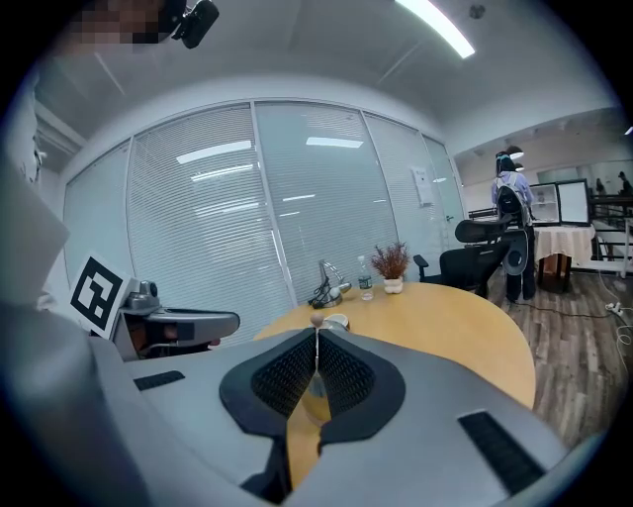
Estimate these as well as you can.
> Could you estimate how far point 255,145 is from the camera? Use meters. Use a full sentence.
Point 255,145 lies at roughly 0.880 metres from the camera.
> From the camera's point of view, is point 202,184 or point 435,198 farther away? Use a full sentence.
For point 435,198 versus point 202,184, the deeper object is point 435,198.
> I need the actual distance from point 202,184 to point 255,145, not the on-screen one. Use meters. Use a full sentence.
The estimated distance from point 255,145 to point 202,184 is 0.461 metres.
